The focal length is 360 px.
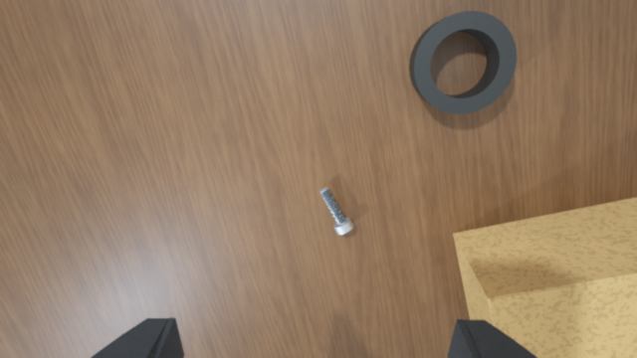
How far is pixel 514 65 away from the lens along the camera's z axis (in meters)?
0.173

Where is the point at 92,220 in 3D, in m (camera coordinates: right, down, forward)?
(-0.154, 0.028, 0.248)

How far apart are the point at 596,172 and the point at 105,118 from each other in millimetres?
289

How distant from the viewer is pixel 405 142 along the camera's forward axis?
209 mm

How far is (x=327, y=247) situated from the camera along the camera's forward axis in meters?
0.235

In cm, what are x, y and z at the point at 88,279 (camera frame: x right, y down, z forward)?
(-16.7, 7.3, 26.4)

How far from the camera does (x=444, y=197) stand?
21.6 centimetres

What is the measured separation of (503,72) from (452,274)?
126mm

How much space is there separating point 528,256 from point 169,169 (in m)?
0.209

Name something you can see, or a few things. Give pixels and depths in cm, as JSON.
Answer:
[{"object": "box", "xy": [557, 280], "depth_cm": 16.0}, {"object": "bolt", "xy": [336, 213], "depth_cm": 21.8}]

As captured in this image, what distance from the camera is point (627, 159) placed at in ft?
0.651

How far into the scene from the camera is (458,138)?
0.672 feet

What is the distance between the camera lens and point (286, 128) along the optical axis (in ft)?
0.701

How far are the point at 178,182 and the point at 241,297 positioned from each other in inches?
3.59

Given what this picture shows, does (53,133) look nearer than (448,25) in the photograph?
No

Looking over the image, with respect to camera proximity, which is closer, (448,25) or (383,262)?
(448,25)

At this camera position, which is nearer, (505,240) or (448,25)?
(448,25)

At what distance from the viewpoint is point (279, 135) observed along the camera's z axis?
21.5 cm
